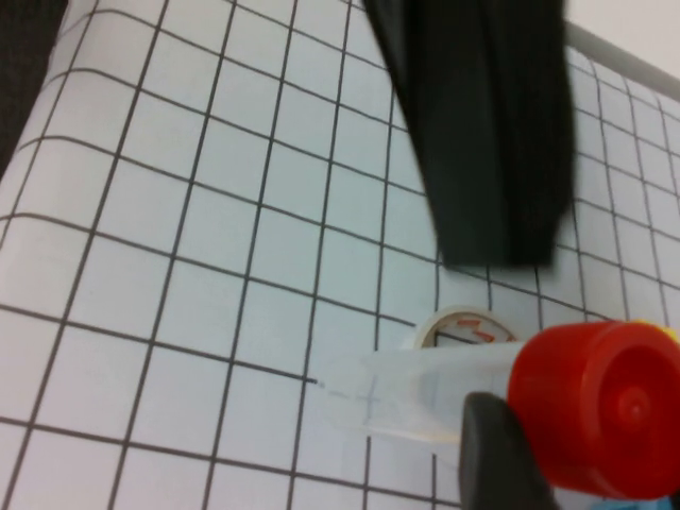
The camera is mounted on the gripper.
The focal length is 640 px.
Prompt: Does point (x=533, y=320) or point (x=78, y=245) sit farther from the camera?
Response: Point (x=533, y=320)

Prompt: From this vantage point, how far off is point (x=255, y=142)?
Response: 39.5 centimetres

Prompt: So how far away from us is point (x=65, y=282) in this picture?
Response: 31.6 centimetres

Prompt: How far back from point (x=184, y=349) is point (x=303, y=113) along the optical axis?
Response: 9.0 centimetres

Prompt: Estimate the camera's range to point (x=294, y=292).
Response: 36.7 centimetres

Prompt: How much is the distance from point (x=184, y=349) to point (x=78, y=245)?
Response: 7.4 centimetres

